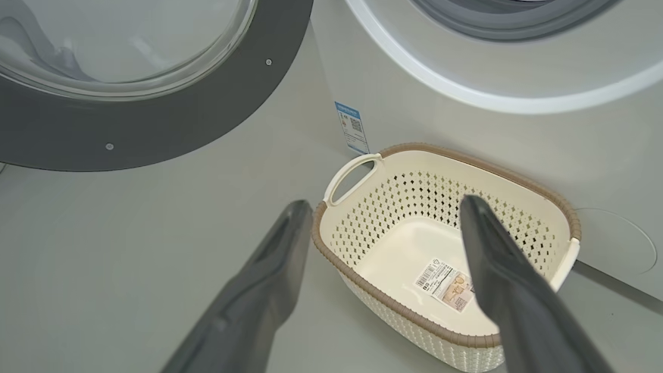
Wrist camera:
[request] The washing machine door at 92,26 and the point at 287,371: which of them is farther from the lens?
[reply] the point at 287,371
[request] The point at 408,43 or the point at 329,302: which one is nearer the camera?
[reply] the point at 408,43
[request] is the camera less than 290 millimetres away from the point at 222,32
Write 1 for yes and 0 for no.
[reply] 0
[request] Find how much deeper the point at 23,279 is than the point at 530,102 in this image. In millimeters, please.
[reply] 414 millimetres
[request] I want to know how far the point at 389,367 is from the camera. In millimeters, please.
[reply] 476 millimetres
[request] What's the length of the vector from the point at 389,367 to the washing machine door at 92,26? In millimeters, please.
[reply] 511 millimetres
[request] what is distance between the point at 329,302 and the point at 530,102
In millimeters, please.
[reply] 387 millimetres
